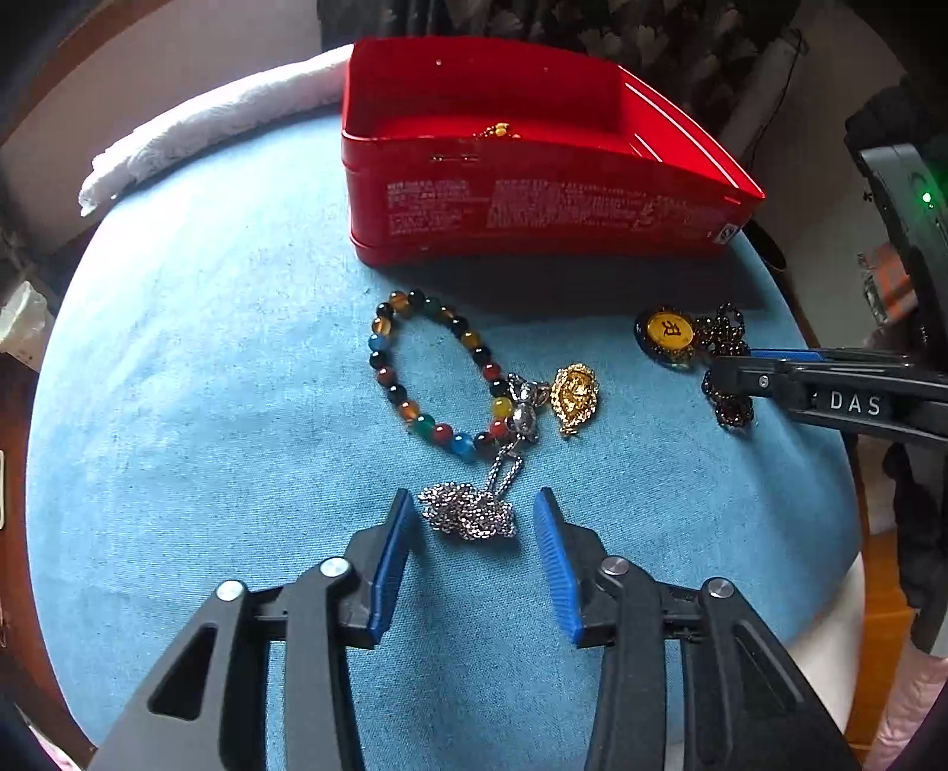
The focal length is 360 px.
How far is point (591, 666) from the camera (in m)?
0.107
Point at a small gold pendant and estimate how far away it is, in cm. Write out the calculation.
Location: (574, 397)
Endpoints: (565, 367), (584, 422)
Size in pixels = √((584 − 565)² + (422 − 367)²) = 58 px
Physical size ≈ 2.4 cm
Depth = focal length × physical size ÷ size in pixels = 360 × 2.4 ÷ 58 = 14.9 cm
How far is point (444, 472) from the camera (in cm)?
13.2
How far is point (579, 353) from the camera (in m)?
0.158
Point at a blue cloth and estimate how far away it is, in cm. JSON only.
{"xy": [215, 429], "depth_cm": 12.3}
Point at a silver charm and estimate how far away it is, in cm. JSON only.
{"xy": [455, 507], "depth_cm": 12.1}
